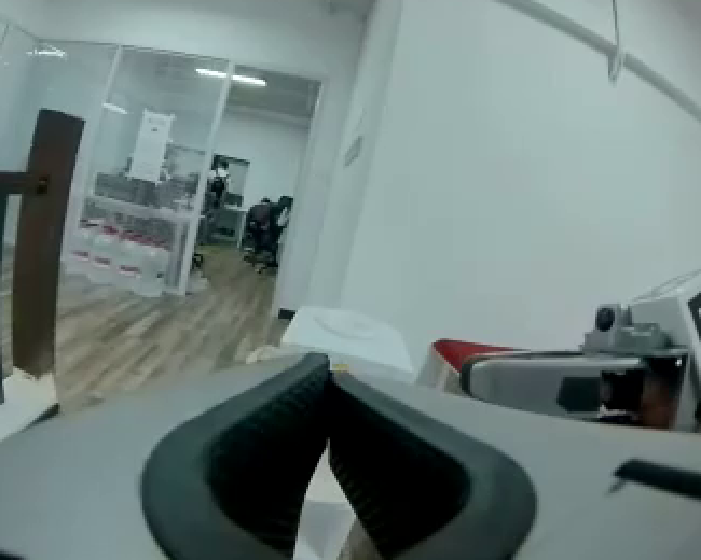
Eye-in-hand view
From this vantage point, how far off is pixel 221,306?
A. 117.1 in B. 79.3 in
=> A. 117.1 in
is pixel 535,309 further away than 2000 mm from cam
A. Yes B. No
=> B. No
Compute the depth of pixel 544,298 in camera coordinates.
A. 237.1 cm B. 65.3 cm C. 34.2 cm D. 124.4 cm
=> D. 124.4 cm
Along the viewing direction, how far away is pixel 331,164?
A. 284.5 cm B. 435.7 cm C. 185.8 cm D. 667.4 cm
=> A. 284.5 cm
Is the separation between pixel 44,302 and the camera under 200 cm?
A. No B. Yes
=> B. Yes
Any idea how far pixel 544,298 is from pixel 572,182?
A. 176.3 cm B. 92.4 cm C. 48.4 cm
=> C. 48.4 cm
